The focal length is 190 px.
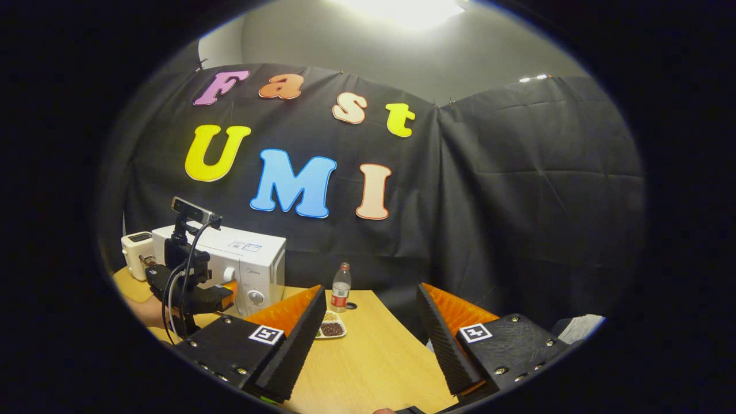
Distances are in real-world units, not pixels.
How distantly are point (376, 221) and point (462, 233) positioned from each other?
16.00 inches

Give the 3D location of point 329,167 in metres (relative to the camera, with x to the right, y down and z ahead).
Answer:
(-0.184, -0.221, 0.790)

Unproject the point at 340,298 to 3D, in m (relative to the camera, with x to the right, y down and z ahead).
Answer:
(-0.103, 0.341, 0.562)

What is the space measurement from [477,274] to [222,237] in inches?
39.06

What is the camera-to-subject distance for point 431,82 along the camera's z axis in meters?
1.068

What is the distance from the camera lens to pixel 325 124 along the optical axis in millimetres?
766

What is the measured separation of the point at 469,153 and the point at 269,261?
94.1 centimetres

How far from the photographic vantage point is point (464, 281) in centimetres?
69.0

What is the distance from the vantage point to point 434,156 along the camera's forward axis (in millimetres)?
934

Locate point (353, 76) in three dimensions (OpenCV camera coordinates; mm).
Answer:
(-94, -884, 792)

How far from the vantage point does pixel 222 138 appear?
572mm

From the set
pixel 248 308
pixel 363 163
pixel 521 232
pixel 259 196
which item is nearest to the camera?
pixel 248 308

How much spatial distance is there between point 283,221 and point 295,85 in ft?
2.571

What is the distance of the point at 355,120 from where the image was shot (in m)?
0.818

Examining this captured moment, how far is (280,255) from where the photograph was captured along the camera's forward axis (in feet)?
1.811

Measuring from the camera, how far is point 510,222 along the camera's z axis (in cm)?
55.9

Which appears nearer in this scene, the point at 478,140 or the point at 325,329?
the point at 325,329

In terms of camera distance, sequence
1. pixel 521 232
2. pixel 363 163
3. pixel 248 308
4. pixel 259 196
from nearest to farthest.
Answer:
pixel 248 308
pixel 521 232
pixel 259 196
pixel 363 163

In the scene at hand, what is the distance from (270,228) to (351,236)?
36.5cm

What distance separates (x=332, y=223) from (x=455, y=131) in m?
0.849

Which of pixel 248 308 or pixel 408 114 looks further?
pixel 408 114

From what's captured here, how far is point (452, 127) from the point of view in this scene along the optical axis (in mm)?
863

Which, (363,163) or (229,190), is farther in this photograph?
(363,163)
